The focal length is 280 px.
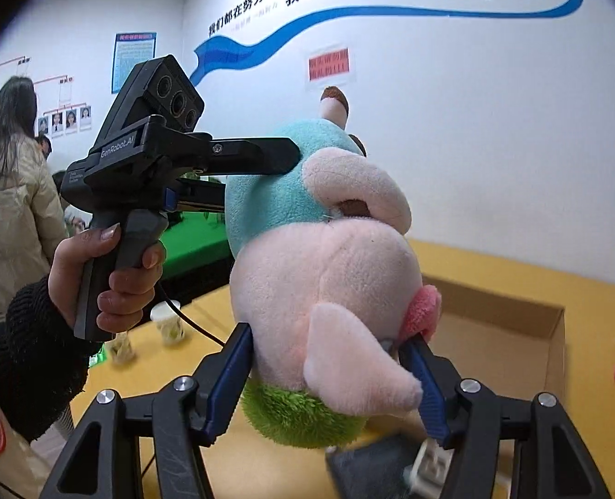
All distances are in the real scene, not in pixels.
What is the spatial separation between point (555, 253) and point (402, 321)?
971 mm

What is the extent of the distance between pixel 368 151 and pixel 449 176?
34.7 cm

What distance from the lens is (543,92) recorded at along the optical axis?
54.4cm

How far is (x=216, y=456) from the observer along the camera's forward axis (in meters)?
0.287

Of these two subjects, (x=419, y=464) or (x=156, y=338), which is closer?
(x=419, y=464)

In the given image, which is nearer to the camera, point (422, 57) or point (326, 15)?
point (422, 57)

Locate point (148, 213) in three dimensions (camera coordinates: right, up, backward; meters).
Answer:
(-0.096, 0.022, -0.151)

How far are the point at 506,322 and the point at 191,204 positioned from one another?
22.82 inches

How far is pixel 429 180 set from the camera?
0.940 m

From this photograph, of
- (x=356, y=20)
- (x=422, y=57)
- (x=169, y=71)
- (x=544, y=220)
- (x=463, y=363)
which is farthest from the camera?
(x=356, y=20)

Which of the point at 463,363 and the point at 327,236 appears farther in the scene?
the point at 463,363

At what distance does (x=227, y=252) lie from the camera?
1253 millimetres

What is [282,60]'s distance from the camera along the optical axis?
122.9 cm

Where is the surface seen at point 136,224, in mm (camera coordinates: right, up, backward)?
(-101, 15, -144)

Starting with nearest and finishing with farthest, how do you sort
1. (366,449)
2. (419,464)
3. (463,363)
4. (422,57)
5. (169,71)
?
(169,71)
(419,464)
(366,449)
(463,363)
(422,57)

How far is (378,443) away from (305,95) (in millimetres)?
1348

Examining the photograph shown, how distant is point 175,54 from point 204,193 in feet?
8.691

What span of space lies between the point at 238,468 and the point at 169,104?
0.394 m

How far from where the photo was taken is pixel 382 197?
0.108 m

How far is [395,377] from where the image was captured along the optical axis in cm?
7.6

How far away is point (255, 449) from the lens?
0.302 metres

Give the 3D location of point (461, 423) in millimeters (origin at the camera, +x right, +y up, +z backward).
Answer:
(42, -48, -58)

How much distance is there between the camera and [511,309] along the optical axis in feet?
1.449
